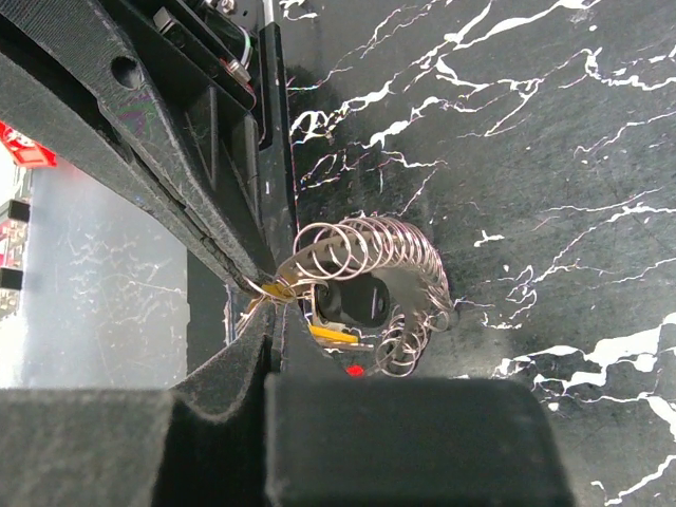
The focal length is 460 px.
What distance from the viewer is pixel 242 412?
0.211ft

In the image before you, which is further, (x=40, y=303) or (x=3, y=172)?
(x=3, y=172)

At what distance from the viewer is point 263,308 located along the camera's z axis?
0.133 meters

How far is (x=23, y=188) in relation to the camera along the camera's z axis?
0.685 m

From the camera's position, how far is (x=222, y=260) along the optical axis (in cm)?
15.2

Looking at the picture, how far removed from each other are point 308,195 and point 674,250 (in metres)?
0.219

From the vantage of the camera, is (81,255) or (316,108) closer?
(316,108)

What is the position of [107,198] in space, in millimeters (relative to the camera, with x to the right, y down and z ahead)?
(-275, -66, 525)

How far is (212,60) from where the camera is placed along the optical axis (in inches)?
6.73

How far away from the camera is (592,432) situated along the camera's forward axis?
21.6cm

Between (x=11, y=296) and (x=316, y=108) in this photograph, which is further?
(x=11, y=296)

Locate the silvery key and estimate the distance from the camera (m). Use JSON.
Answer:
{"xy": [358, 301], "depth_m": 0.183}

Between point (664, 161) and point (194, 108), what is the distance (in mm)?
213

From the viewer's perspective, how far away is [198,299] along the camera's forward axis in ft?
1.276

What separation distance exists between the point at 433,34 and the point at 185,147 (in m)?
0.234

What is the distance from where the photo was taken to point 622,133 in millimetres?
236

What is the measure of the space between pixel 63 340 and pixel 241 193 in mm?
471

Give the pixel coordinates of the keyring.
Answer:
(381,245)

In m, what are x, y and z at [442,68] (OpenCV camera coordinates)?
(0.067, -0.120, 0.303)
